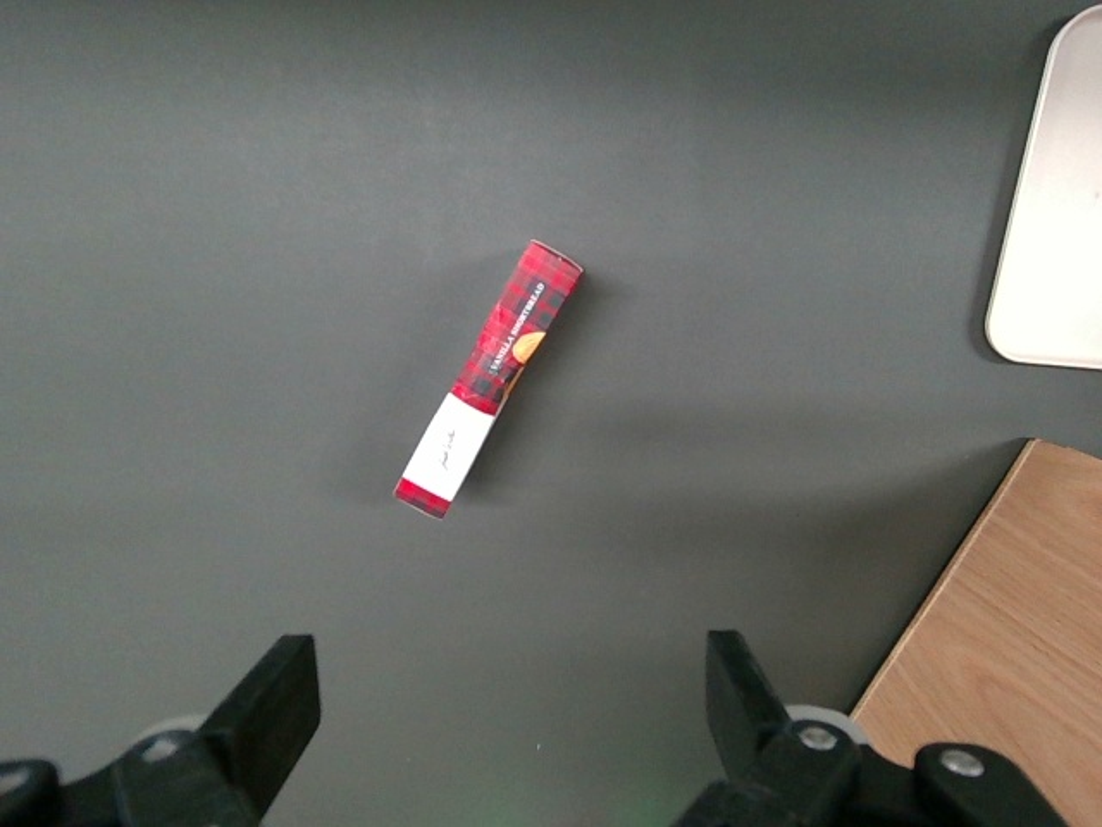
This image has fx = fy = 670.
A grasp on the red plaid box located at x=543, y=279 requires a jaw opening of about 0.037 m.
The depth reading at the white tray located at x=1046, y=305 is 0.548 m.
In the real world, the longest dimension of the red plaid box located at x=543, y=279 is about 0.213 m.
